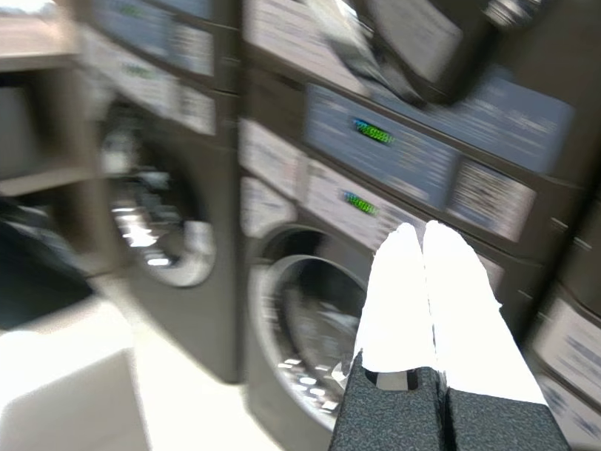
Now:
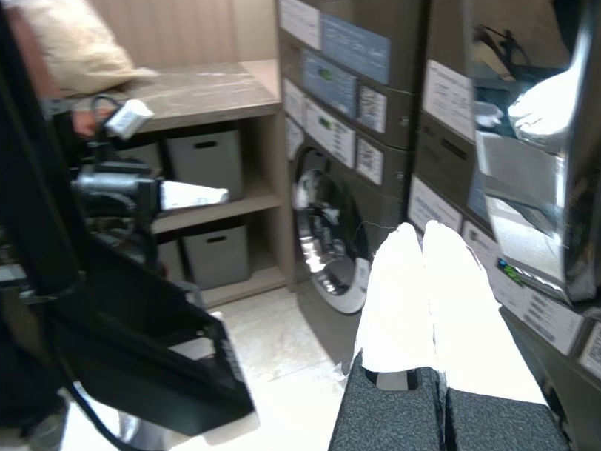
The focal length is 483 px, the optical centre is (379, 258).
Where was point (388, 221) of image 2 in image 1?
[225, 175]
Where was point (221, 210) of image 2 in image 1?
[6, 188]
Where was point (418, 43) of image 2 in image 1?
out of view
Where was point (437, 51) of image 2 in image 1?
out of view
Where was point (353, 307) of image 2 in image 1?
[193, 279]
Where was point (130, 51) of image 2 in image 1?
out of view
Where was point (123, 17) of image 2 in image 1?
out of view
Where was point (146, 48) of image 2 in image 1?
out of view
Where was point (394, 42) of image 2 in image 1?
out of view
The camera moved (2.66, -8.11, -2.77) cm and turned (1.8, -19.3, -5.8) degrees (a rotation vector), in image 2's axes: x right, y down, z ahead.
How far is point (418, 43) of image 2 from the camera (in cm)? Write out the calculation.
Same point in image 1: out of view, so can't triangulate
Depth by eye ≈ 95.0 cm
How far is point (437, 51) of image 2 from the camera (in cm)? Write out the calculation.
Same point in image 1: out of view, so can't triangulate
Depth by eye ≈ 84.4 cm
